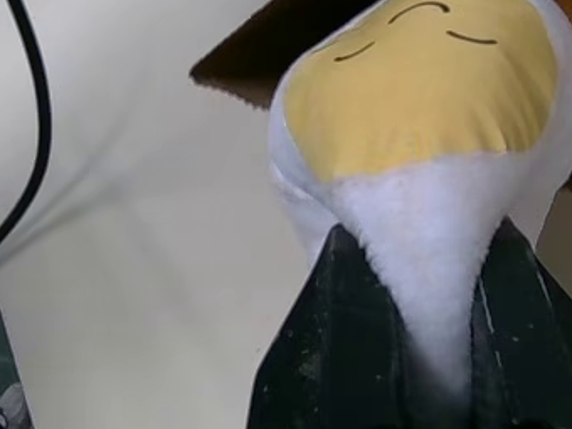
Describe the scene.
A white plush toy with a yellowish face and simple curved lines for features is held between the dark jaws of a gripper. Behind it is a pale, plain surface with a brown piece that looks like cardboard near the top. A black cable curves along the left side.

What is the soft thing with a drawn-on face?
It is a plush toy with a yellowish face and white fuzzy fabric that looks like a beard.

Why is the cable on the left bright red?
The cable on the left is actually black, not red.

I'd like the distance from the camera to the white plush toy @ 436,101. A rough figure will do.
78 millimeters

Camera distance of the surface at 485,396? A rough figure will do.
63 millimeters

